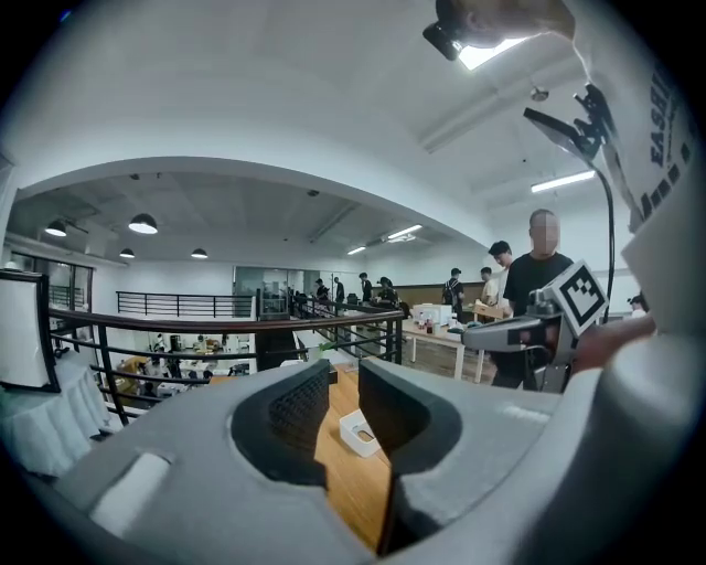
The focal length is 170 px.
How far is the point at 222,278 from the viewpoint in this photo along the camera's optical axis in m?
4.692

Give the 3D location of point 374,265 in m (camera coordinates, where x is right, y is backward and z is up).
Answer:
(1.000, -6.594, 0.584)

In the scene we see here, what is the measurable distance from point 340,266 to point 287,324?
5.268m

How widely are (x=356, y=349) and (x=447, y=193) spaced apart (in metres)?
2.984

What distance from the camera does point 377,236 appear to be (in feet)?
19.802

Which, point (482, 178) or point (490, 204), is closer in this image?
point (482, 178)

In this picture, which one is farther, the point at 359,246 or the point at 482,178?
the point at 359,246

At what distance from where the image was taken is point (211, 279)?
14.782 ft

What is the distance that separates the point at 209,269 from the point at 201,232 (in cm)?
128.3

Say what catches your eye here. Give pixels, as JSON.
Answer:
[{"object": "container", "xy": [359, 433]}]

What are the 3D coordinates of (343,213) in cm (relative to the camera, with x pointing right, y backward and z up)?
(-16.0, -437.3, 181.9)

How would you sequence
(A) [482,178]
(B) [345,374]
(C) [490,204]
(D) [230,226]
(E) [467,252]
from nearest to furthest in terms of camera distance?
1. (B) [345,374]
2. (A) [482,178]
3. (C) [490,204]
4. (E) [467,252]
5. (D) [230,226]

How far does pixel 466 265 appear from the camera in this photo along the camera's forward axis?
161.53 inches

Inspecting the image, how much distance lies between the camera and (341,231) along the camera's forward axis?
5696 millimetres

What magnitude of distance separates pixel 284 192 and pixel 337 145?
2711 millimetres

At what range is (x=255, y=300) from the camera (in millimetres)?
5199

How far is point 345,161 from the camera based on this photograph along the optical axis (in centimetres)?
140.8

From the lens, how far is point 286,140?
1125mm
